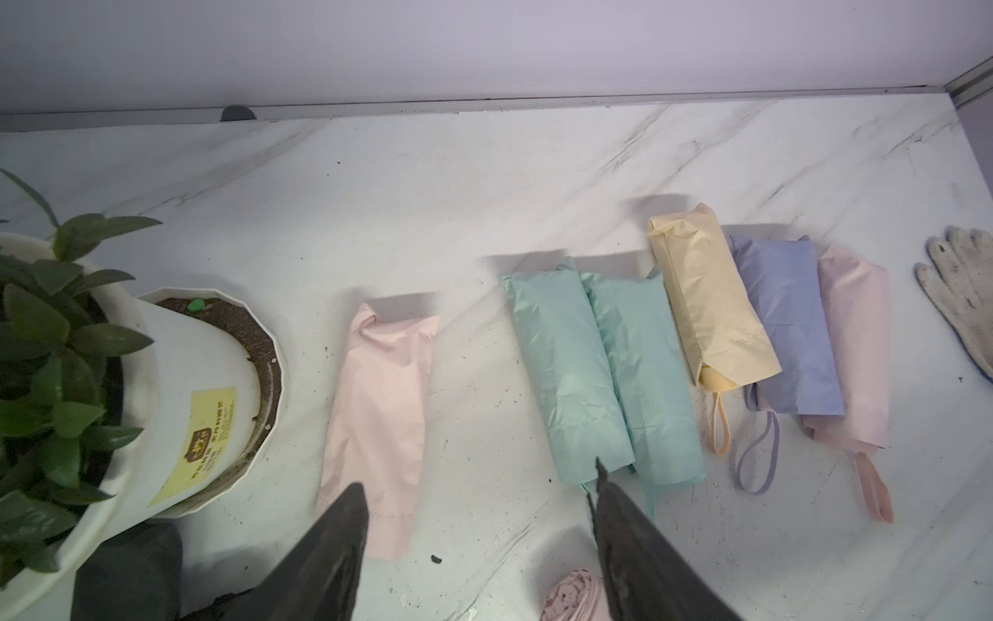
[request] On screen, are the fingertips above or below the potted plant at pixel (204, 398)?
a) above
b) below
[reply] b
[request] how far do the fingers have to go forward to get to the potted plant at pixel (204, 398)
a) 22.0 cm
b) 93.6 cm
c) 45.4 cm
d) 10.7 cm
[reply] d
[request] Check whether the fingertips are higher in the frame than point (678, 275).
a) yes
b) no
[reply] b
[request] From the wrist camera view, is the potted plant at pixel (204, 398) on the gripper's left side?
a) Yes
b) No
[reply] a
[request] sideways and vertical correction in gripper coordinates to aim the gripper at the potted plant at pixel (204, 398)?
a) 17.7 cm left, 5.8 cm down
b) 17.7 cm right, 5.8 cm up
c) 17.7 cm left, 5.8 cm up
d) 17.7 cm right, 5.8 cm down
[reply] a
